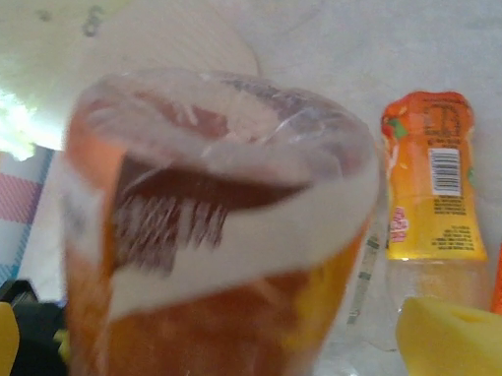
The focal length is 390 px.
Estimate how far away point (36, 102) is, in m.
0.306
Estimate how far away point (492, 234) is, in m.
0.284
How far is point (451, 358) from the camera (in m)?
0.075
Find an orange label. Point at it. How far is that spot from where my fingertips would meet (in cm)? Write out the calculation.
Where the fingertips would meet: pixel (205, 320), depth ≈ 9.3 cm
Orange label: pixel (425, 126), depth ≈ 27.7 cm
Forward = object depth - fingertip depth = 27.7 - 9.3 = 18.4 cm
Right of the fingertips ≈ 16.2 cm
Down from the fingertips ≈ -7.0 cm
Total distance = sqrt(forward^2 + right^2 + down^2) = sqrt(18.4^2 + 16.2^2 + (-7.0)^2) = 25.5 cm
